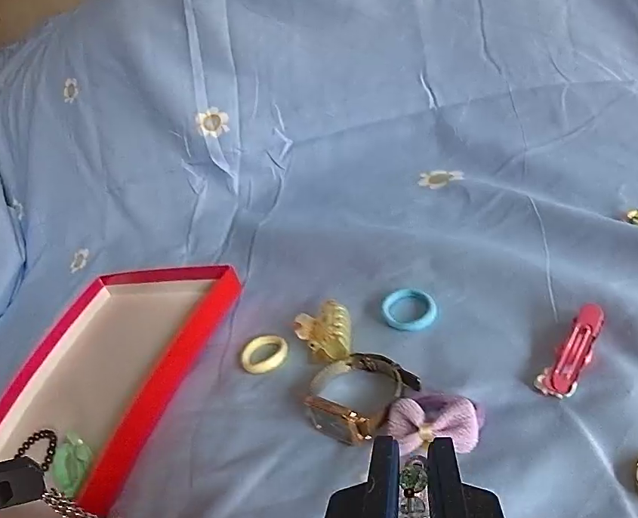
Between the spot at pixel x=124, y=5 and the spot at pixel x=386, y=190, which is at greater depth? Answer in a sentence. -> The spot at pixel x=124, y=5 is deeper.
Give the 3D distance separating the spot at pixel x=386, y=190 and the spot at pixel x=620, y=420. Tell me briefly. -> Around 33.4cm, point to point.
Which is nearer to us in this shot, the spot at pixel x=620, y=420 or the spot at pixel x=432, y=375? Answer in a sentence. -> That would be the spot at pixel x=620, y=420.
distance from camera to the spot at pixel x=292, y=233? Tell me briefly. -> 45.8cm from the camera.
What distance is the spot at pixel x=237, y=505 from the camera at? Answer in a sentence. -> The camera is 22.3cm from the spot at pixel x=237, y=505.
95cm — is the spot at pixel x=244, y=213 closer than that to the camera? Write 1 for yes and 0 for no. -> 1
